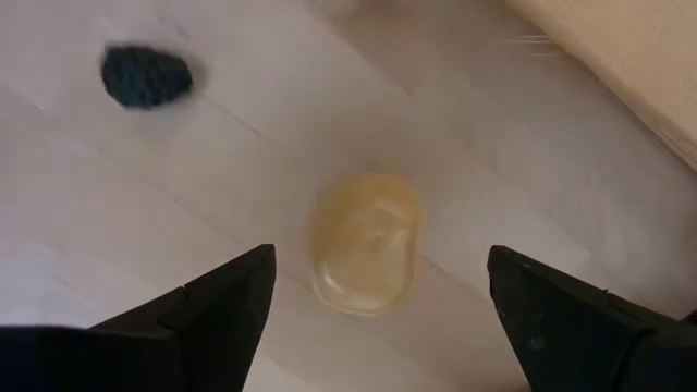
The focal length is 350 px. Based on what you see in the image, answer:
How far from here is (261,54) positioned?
0.122 m

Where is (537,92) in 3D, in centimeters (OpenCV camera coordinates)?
(6.3, -3.6, 11.8)

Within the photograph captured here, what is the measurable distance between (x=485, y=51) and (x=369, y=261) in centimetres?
7.9

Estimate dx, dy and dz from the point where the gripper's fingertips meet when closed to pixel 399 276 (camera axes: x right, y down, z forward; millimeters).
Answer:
(6, 6, 7)

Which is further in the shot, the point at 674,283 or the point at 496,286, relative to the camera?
the point at 674,283

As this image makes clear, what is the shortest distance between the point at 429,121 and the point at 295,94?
48 millimetres

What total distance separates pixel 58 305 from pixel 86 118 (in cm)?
9.1

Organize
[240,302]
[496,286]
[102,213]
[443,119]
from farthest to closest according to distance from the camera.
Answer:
[102,213] → [443,119] → [496,286] → [240,302]

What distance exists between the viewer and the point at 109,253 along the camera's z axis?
0.151 meters

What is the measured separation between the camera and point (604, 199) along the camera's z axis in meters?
0.127

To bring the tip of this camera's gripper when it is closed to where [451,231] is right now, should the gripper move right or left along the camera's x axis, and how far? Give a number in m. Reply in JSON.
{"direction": "right", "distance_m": 0.028}

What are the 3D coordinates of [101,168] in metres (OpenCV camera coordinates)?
(-0.100, -0.013, 0.140)

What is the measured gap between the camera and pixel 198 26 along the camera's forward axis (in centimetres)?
12.1

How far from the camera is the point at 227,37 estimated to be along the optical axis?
0.399ft

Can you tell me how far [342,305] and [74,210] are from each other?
0.395ft

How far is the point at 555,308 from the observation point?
77 millimetres

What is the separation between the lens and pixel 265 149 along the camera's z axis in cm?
13.2

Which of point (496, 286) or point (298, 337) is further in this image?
point (298, 337)

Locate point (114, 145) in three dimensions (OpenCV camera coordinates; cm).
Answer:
(-9.3, -2.1, 13.7)

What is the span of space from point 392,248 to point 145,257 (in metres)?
0.109

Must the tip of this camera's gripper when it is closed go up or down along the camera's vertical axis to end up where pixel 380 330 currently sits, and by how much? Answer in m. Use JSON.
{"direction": "down", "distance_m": 0.037}

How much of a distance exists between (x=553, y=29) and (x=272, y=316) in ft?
0.485

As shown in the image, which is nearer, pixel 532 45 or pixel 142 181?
pixel 532 45

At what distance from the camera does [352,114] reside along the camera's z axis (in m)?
0.126

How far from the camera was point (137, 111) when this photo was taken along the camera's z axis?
132 millimetres

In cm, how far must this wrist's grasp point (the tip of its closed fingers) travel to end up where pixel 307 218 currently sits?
4.2

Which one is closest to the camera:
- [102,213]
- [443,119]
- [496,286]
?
[496,286]
